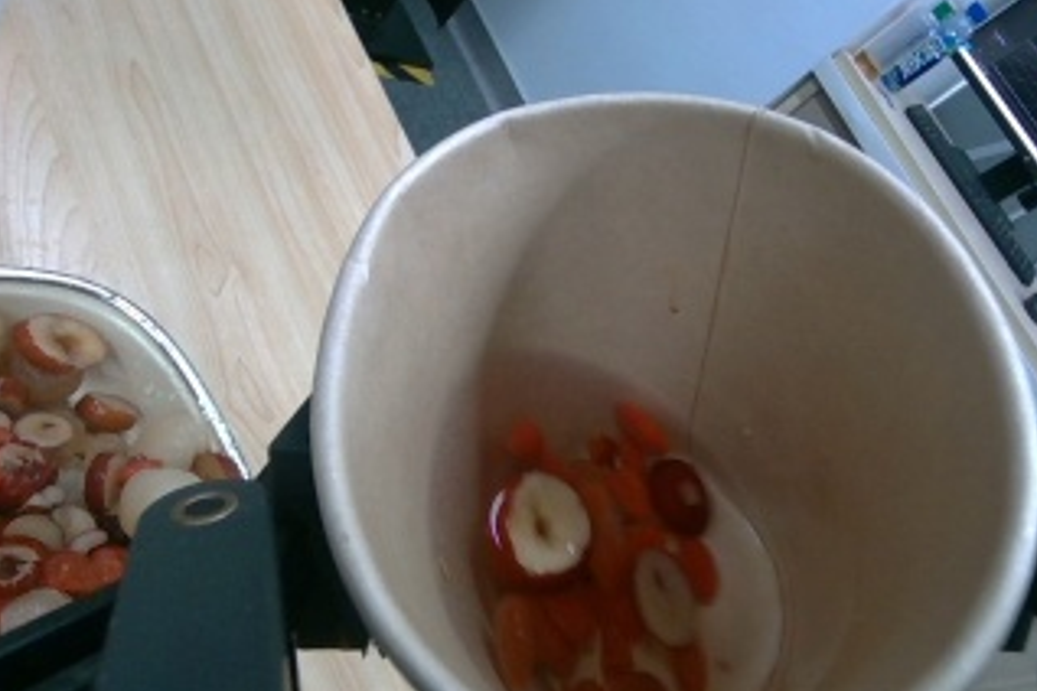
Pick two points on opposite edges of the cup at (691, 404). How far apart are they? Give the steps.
True size: about 7.3 cm
Edge pixels: (314, 404), (1032, 404)
Size in pixels = 1032 - 314 = 718 px
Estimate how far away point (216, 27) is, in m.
0.47
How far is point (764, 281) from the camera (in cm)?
11.0
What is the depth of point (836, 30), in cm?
129.4
